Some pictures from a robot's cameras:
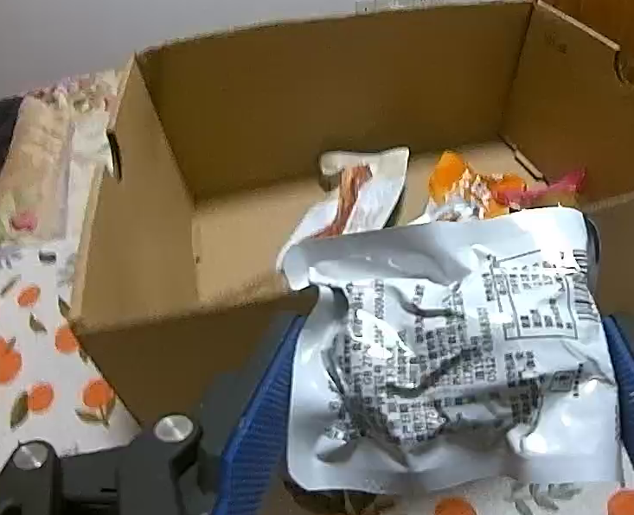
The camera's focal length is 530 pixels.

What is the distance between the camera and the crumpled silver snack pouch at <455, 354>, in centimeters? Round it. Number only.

10

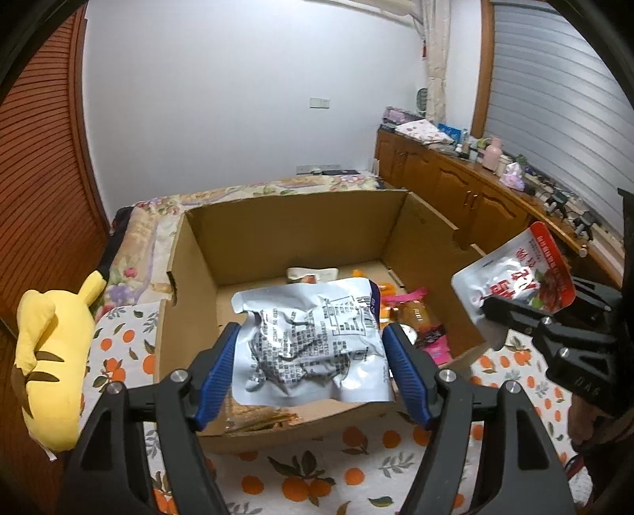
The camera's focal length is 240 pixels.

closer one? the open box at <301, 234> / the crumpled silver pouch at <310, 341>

crumpled silver pouch

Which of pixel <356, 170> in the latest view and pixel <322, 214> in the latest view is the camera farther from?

pixel <356, 170> in the latest view

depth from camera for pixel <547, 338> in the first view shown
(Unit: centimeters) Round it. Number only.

10

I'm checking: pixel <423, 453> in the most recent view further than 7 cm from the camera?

yes

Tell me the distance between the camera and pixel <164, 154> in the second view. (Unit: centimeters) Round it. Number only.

151

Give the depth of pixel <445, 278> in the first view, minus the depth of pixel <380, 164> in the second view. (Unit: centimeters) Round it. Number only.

-199

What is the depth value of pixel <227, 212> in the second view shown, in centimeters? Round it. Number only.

27

